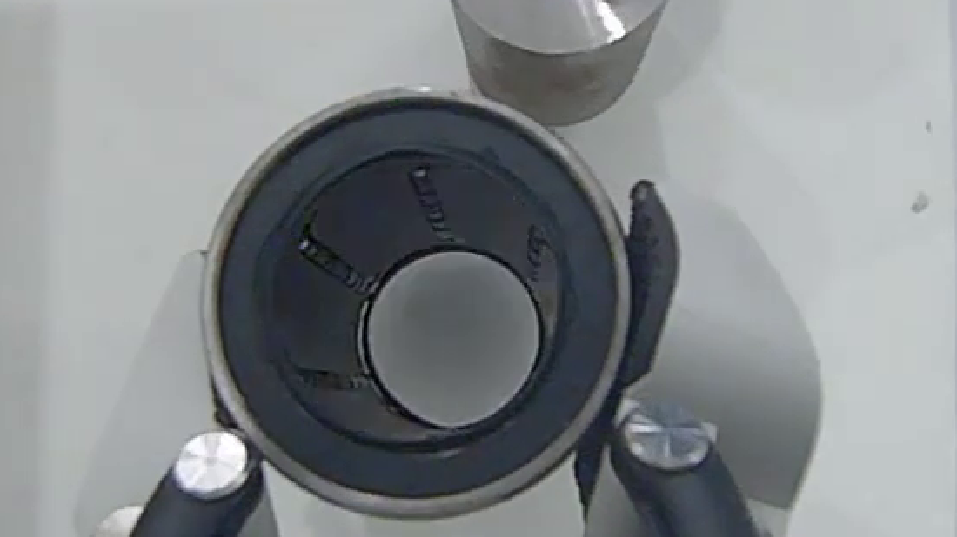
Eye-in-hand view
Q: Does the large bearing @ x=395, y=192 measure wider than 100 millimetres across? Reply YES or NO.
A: NO
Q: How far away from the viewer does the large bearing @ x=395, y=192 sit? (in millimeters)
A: Its depth is about 114 millimetres.
